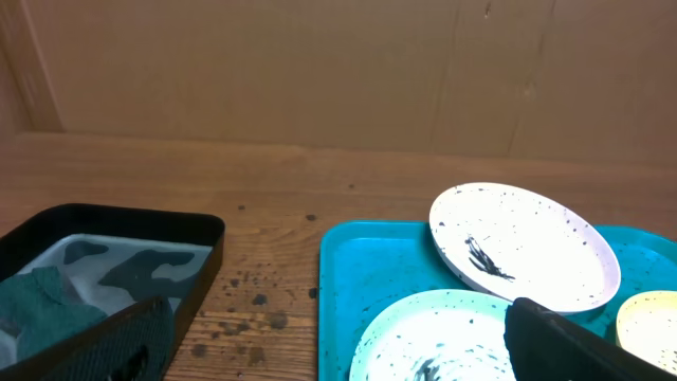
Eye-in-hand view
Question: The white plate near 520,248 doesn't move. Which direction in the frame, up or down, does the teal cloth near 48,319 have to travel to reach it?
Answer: up

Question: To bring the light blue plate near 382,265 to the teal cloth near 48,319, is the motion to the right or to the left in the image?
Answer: left

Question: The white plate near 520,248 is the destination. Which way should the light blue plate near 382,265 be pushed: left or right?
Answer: right

